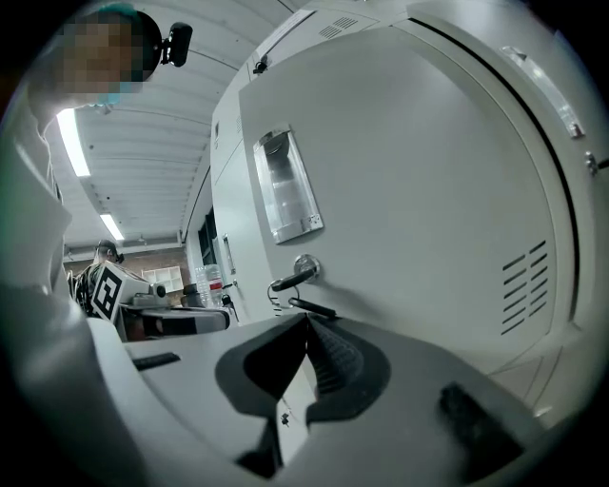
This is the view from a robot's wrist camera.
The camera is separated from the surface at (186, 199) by 2.5 m.
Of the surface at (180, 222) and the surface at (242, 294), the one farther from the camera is the surface at (180, 222).
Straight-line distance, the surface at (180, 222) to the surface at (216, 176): 4.2 m.
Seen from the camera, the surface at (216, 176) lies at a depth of 0.4 m.
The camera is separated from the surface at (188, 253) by 3.2 m.
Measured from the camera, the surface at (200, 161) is 1.8 m away.
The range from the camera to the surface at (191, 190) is 2.3 m.
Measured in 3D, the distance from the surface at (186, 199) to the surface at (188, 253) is 1.5 m.
